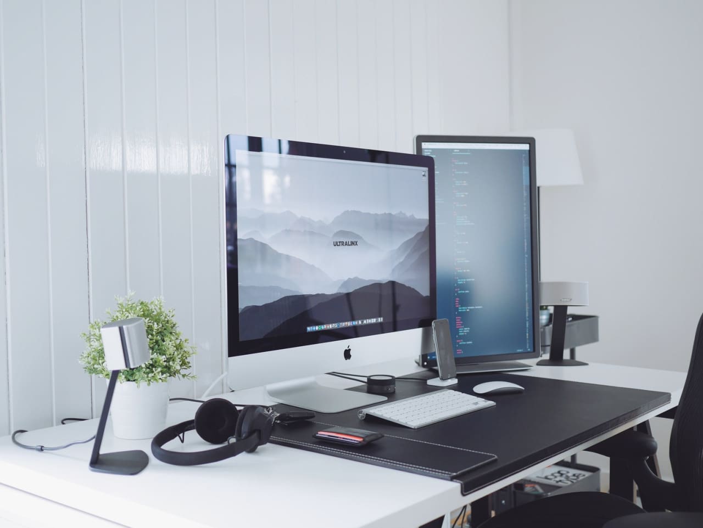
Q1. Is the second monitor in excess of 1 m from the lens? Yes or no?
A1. Yes.

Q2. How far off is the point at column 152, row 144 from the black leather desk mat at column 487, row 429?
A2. Best guess: 0.95 m.

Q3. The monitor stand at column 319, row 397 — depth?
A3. I'd say 1.99 m.

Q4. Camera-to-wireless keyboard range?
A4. The wireless keyboard sits about 1.86 m away.

